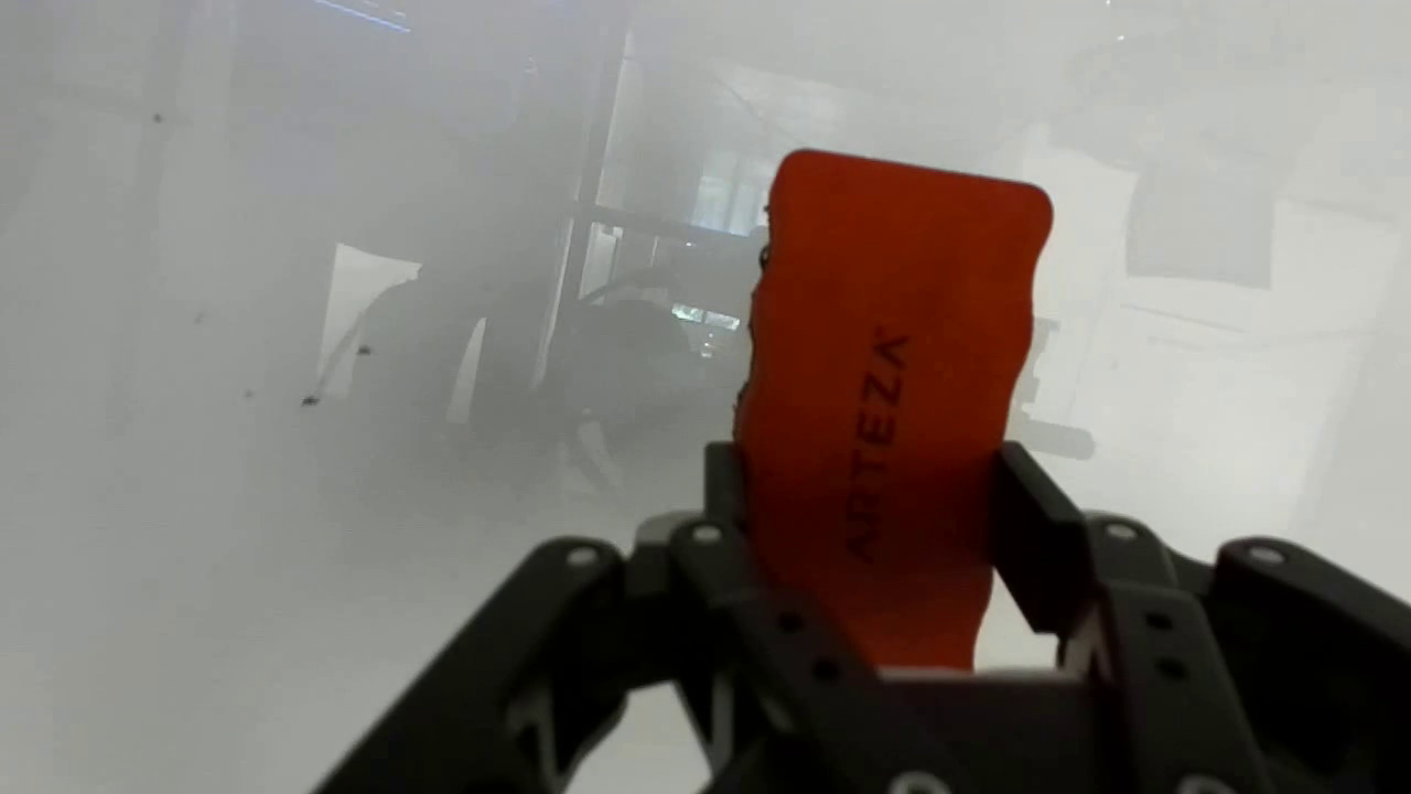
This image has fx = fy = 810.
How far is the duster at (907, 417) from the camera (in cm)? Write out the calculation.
Physical span ≈ 5.1 cm
Edge pixels: (744, 390), (1004, 433)
Span in pixels = √((1004 - 744)² + (433 - 390)²) = 264 px
Depth = focal length × physical span / span in pixels = 810 × 5.1 / 264 = 15.6 cm
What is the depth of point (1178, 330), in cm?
32.7
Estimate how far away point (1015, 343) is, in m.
0.156
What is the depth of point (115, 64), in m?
0.274
